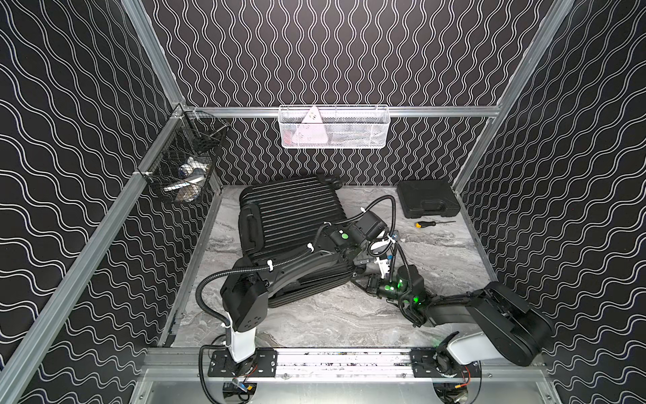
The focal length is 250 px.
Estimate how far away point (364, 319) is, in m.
0.845
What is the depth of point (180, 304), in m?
0.910
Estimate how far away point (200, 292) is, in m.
0.447
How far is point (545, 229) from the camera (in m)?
0.749
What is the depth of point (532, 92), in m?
0.821
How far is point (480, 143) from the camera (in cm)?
105.1
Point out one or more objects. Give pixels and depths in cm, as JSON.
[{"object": "black wire mesh basket", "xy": [178, 169], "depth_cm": 85.3}, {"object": "aluminium base rail", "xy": [382, 364], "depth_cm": 77.1}, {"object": "silver items in mesh basket", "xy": [192, 173], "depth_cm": 87.6}, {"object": "yellow black screwdriver", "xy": [420, 224], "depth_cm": 106.3}, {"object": "pink triangle card", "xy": [312, 130], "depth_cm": 87.5}, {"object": "black plastic tool case", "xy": [433, 197], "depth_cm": 109.8}]
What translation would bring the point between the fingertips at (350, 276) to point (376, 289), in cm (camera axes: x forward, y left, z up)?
-8.0, -7.0, -1.8
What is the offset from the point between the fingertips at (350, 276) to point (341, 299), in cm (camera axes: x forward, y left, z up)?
5.2, 2.7, -9.5
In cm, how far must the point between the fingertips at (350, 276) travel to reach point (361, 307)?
12.9
